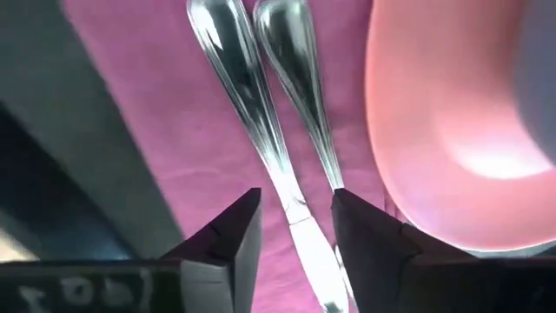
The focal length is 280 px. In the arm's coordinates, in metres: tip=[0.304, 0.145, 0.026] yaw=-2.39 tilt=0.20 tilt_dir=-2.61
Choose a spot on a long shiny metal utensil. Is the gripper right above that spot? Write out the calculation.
Long shiny metal utensil: at (219, 20)
Going straight down, the gripper lands at: (288, 175)
Gap right in the picture ≈ -0.027 m
Gap up in the picture ≈ 0.065 m
Picture right, in the arm's axes = (cos(yaw), sin(yaw)) = (cos(-2.39), sin(-2.39)) = (-0.731, -0.683)
Picture up, in the arm's axes = (-sin(yaw), cos(yaw)) = (0.683, -0.731)
Move = gap right × picture right + gap up × picture up = -0.027 × (-0.731, -0.683) + 0.065 × (0.683, -0.731) = (0.064, -0.029) m
New position = tip + move = (0.304, 0.145) + (0.064, -0.029) = (0.368, 0.116) m
Length of the move = √(0.064² + (-0.029)²) = 0.070 m
Lined up (within 0.02 m)? 0.070 ≥ 0.02, so no
